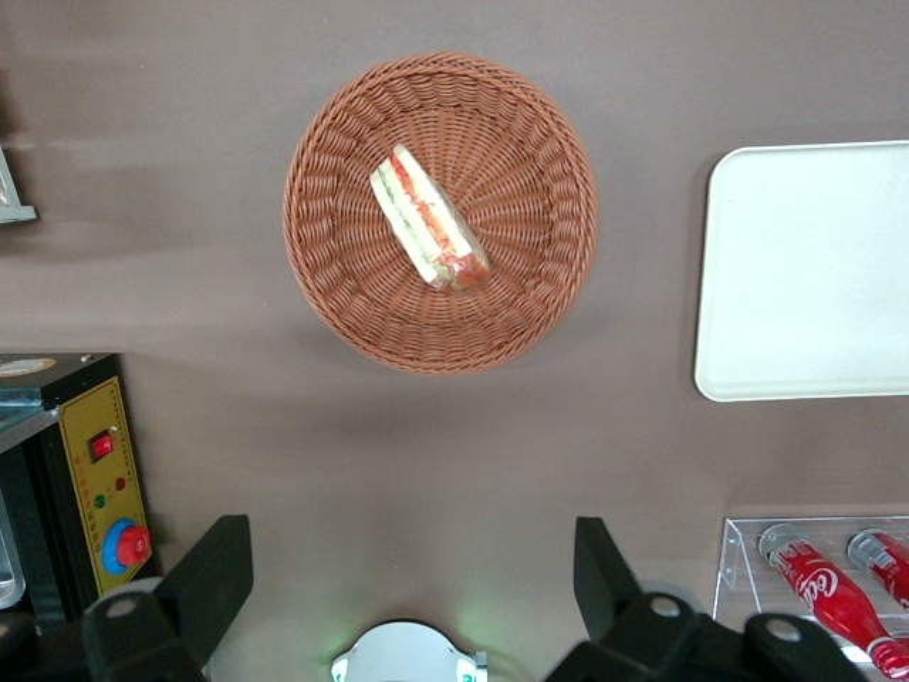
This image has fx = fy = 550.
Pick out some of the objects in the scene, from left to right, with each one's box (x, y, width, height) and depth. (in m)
- black yellow machine: [0, 354, 159, 277]; 0.535 m
- brown wicker basket: [284, 53, 313, 321]; 0.532 m
- wrapped sandwich: [371, 145, 119, 145]; 0.459 m
- white tray: [695, 141, 214, 261]; 0.576 m
- clear plastic bin: [713, 516, 196, 165]; 0.680 m
- red cola bottle: [758, 523, 151, 156]; 0.535 m

